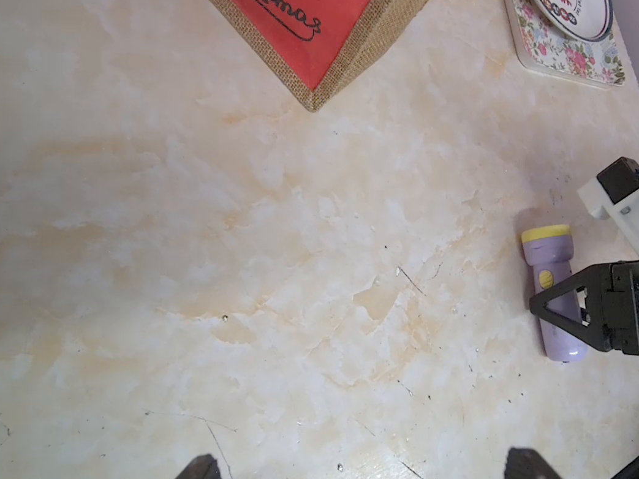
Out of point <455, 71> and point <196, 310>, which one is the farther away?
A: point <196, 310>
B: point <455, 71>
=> B: point <455, 71>
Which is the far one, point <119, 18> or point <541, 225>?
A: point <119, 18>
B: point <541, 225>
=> B: point <541, 225>
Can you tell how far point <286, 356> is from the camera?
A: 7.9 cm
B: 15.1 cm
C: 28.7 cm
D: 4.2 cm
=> C: 28.7 cm
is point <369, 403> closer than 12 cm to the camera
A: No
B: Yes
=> A: No
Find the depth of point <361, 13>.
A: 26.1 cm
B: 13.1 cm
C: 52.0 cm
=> A: 26.1 cm
